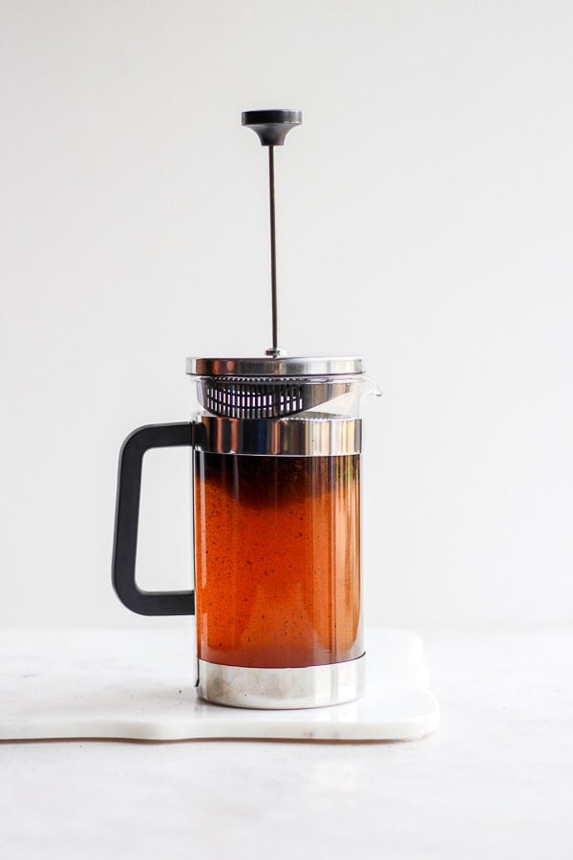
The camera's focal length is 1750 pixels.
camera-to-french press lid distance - 1042 mm
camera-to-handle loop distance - 1103 mm
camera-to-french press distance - 1061 mm
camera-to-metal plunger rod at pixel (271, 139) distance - 1083 mm
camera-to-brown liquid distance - 1063 mm
